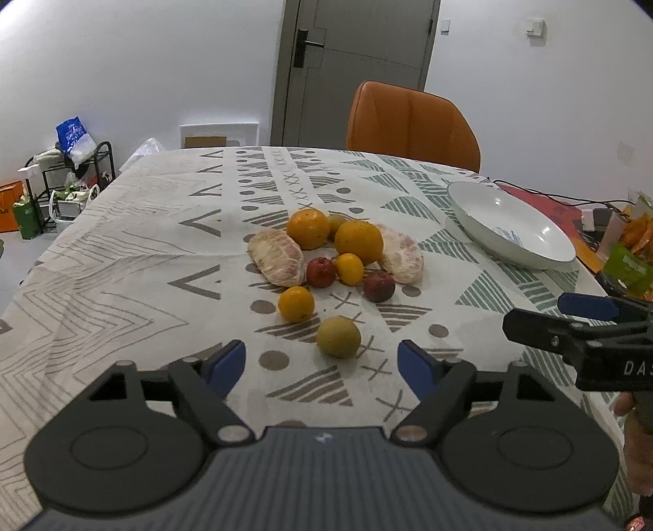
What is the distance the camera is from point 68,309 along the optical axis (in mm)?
176

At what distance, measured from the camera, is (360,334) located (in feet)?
0.63

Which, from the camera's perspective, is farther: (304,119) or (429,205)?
(304,119)

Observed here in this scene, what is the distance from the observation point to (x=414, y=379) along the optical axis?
12.2 centimetres

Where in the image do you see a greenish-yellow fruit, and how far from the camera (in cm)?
(339, 337), 18.4 cm

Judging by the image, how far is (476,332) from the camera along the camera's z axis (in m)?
0.22

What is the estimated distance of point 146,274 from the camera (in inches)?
8.75

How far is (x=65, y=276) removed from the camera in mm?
201

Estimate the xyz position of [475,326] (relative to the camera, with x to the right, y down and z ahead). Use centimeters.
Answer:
(12.6, 4.5, 22.7)

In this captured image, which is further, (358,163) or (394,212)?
(358,163)

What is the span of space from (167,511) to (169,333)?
16.8 centimetres

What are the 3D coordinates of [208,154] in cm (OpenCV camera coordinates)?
(-20.2, -20.8, 47.8)

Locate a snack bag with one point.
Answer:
[631, 253]

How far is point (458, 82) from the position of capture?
1260 millimetres

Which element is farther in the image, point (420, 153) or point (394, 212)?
point (420, 153)

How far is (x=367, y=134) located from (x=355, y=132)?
1.51 inches

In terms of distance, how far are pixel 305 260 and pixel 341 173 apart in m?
0.21

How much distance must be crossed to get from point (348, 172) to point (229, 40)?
1.44 m

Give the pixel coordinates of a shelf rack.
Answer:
[65, 180]

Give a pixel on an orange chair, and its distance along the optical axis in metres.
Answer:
(412, 125), 0.833 metres

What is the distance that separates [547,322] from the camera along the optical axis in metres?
0.13

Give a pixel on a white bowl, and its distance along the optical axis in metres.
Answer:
(510, 229), 0.394 metres

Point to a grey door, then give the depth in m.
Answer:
(355, 70), 1.453 m
